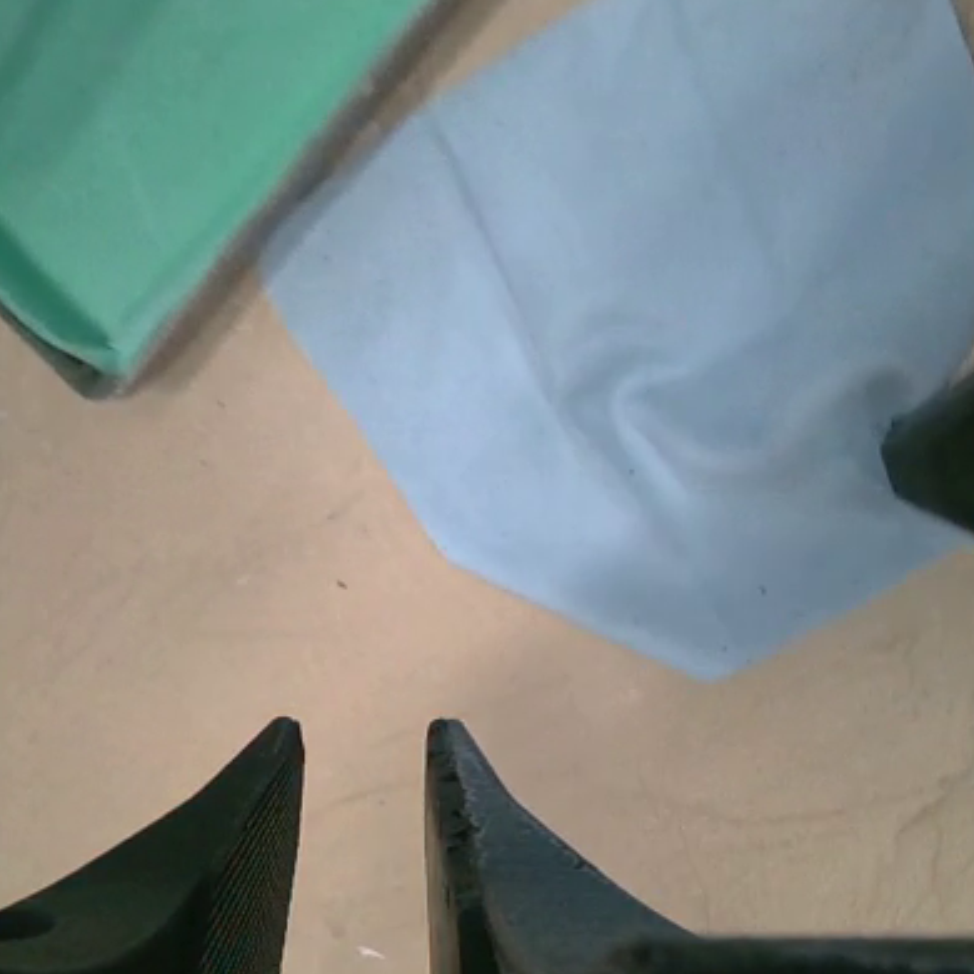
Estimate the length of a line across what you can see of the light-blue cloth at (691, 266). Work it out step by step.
Real span ≈ 13.3 cm
Opposite edges: (539, 37), (898, 579)
Span in pixels = sqrt((898 - 539)^2 + (579 - 37)^2) = 650 px
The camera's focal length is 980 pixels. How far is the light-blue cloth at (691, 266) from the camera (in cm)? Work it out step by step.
Depth = focal length * real span / span in pixels = 980 * 13.3 / 650 = 20.1 cm
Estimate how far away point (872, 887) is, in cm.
24.2
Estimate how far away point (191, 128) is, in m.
0.201
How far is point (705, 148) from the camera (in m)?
0.184
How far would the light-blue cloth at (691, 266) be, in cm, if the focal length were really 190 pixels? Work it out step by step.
Depth = focal length * real span / span in pixels = 190 * 13.3 / 650 = 3.9 cm
